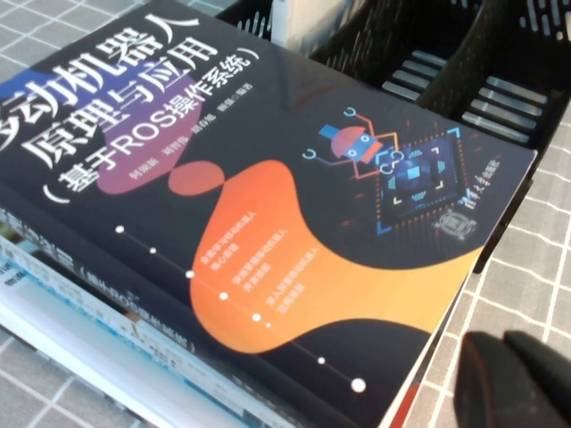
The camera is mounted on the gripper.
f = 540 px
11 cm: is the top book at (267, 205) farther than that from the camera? Yep.
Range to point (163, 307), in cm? 20.7 cm.
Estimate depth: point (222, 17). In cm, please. 41.1 cm.
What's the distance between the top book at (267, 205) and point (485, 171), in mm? 106 mm.
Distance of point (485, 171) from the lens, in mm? 258 mm.
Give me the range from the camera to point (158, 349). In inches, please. 9.9 in.
